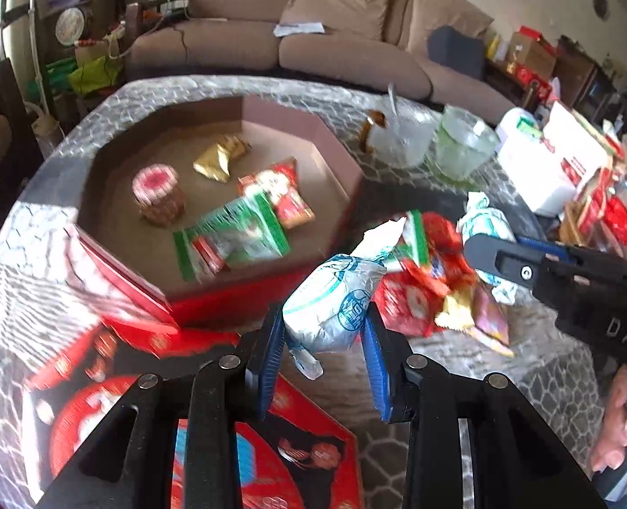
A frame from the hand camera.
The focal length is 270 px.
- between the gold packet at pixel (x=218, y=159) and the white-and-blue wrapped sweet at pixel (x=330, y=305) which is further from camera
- The gold packet
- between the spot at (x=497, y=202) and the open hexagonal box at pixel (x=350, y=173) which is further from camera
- The spot at (x=497, y=202)
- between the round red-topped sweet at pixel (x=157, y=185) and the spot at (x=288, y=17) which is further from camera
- The spot at (x=288, y=17)
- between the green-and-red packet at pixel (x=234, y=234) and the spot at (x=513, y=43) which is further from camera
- The spot at (x=513, y=43)
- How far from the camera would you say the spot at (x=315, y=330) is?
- 4.0 in
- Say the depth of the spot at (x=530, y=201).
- 16.1 in
